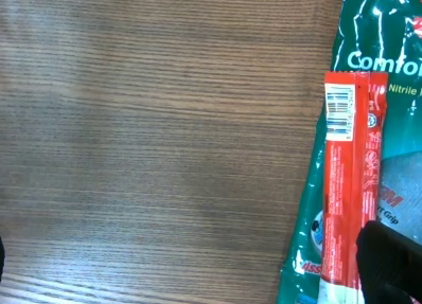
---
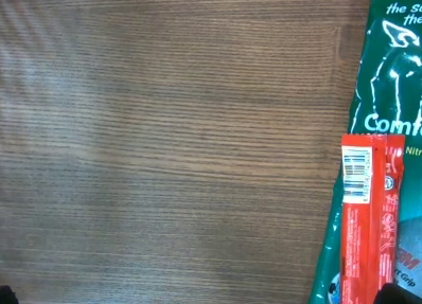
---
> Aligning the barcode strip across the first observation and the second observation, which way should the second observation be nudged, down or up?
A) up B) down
A)
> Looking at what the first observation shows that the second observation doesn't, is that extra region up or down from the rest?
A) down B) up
A)
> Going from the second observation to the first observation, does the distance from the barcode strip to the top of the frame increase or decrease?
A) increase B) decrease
B)
